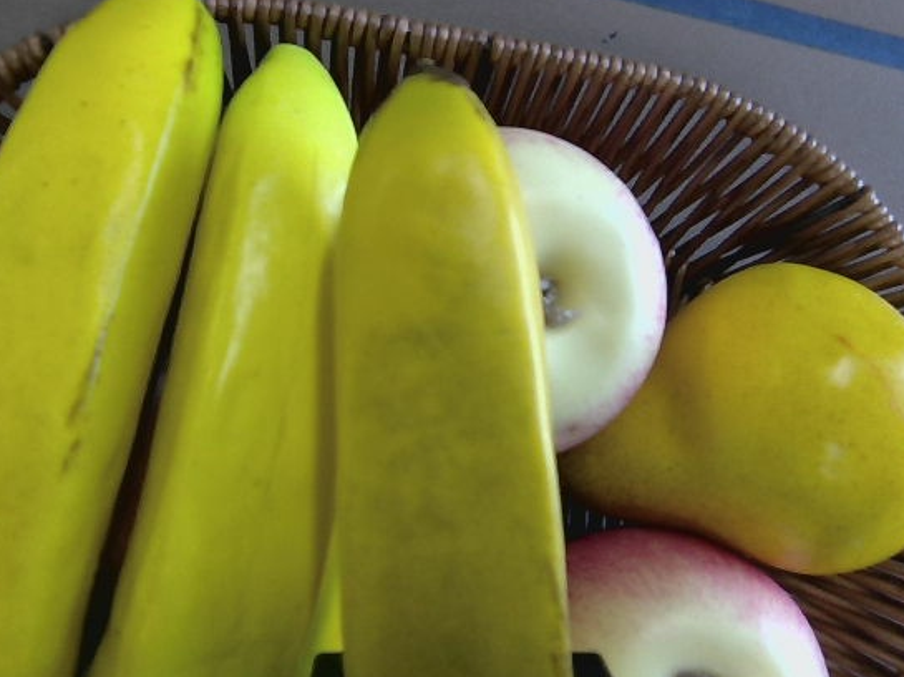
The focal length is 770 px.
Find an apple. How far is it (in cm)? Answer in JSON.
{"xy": [594, 238], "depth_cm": 16.3}
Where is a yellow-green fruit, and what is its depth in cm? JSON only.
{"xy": [763, 440], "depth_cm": 17.2}
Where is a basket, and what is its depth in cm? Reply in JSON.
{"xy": [738, 188], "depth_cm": 21.3}
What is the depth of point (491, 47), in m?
0.191
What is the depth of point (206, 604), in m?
0.137
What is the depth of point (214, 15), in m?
0.185
